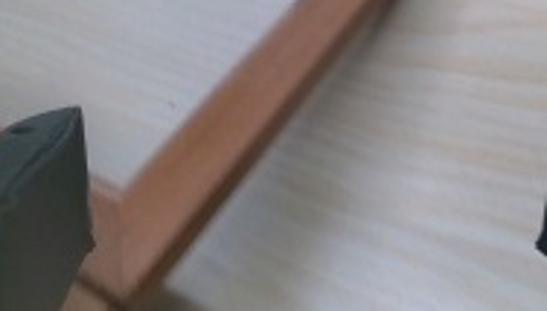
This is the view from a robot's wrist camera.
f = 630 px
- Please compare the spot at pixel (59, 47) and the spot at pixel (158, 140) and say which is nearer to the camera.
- The spot at pixel (158, 140).
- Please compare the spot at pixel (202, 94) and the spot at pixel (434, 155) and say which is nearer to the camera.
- The spot at pixel (434, 155).
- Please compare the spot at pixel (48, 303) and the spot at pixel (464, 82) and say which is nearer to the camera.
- The spot at pixel (48, 303).
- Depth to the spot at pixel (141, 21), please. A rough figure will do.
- Roughly 247 mm from the viewpoint.
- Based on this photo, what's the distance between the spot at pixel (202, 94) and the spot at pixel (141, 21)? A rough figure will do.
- About 52 mm, straight-line.
